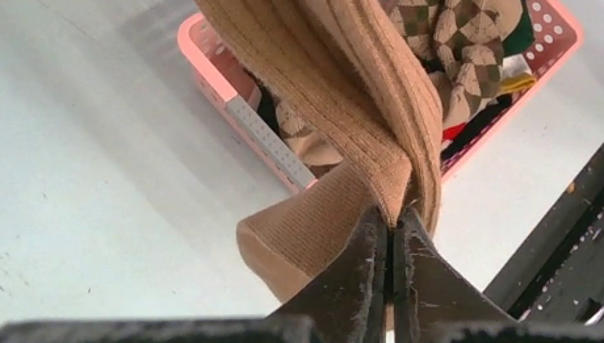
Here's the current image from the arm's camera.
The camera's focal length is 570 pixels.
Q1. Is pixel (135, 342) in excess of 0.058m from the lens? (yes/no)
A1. no

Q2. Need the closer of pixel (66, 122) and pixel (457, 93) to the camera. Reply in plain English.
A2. That would be pixel (457, 93).

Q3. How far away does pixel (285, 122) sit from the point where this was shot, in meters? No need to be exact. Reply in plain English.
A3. It's 0.40m away.

